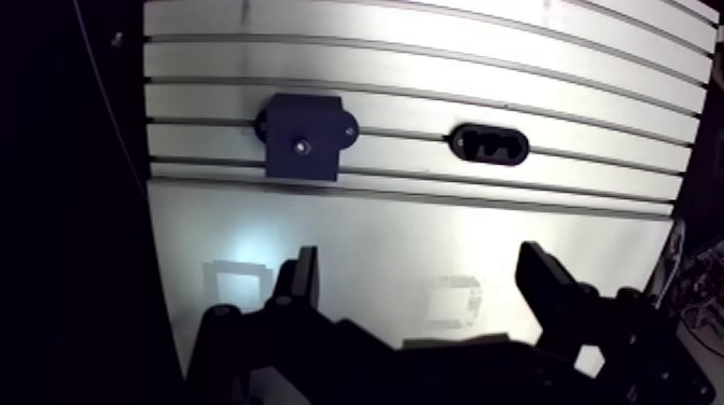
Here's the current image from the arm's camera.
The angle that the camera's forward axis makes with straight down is 23°.
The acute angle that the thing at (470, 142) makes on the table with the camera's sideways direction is 4°.
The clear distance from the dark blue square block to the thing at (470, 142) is 106 mm.
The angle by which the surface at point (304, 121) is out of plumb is 90°.
